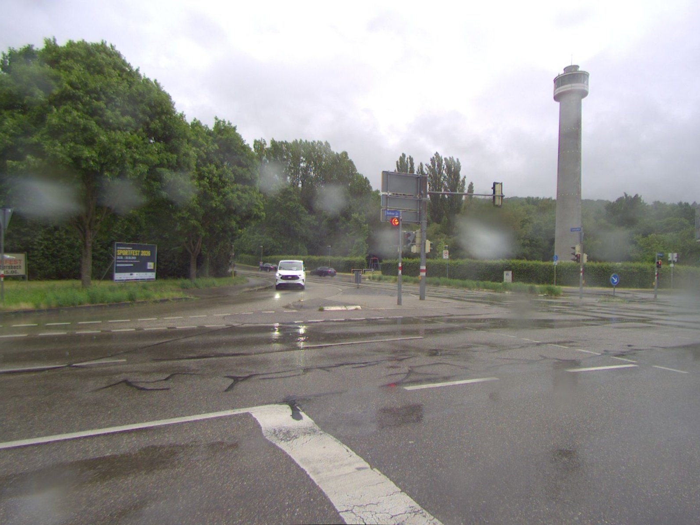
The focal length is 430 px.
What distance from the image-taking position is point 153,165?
20.8 meters

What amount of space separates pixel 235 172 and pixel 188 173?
3.27 meters

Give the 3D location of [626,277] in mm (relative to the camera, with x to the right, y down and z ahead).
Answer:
(29684, 1524, 46675)

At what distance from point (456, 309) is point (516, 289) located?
1735cm

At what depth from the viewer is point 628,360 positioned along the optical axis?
7.11m

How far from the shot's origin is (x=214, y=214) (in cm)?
2803

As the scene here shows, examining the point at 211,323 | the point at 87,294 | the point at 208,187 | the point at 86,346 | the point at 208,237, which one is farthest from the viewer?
the point at 208,237

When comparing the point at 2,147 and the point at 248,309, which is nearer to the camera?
the point at 248,309

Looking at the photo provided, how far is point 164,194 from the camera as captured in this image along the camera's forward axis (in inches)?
883

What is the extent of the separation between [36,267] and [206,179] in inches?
729

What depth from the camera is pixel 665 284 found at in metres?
48.9

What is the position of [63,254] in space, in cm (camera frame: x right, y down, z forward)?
(-2474, -62, 3684)

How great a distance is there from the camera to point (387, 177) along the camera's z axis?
836 inches

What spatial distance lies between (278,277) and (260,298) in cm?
1125

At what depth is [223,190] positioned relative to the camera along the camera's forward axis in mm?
28119

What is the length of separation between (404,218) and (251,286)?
10.6m

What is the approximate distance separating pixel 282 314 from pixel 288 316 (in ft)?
1.04

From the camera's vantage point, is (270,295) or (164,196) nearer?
(270,295)

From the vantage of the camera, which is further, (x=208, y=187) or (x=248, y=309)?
(x=208, y=187)

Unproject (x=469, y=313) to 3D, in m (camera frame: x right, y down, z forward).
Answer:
(3.97, 1.63, 14.41)

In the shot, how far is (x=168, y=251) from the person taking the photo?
134 feet

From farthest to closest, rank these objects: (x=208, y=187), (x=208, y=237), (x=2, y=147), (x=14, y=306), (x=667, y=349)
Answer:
(x=208, y=237) > (x=208, y=187) > (x=2, y=147) > (x=14, y=306) > (x=667, y=349)

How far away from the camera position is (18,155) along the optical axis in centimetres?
1981
